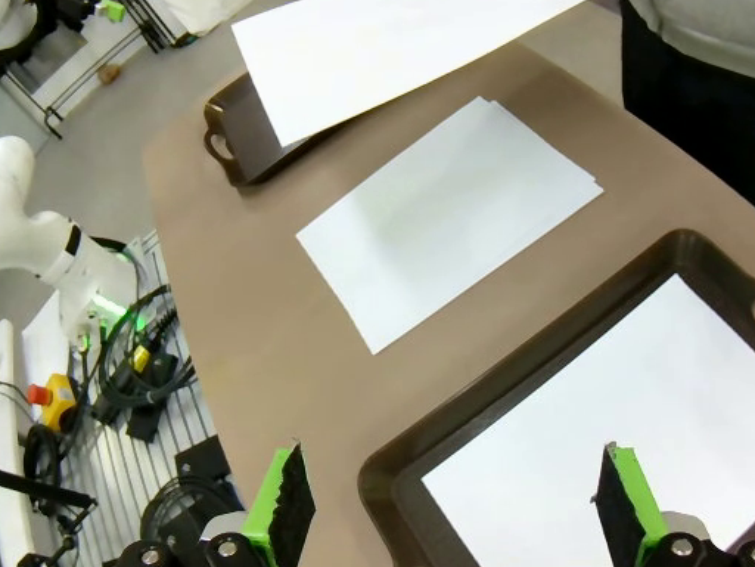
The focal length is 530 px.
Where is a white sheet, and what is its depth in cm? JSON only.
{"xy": [481, 188], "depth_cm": 58.8}
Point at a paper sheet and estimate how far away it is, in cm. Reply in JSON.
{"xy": [671, 384], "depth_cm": 42.6}
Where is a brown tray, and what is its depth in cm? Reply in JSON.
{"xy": [415, 529], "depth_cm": 43.2}
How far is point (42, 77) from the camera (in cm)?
295.5
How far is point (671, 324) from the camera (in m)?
0.450
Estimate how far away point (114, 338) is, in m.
0.808
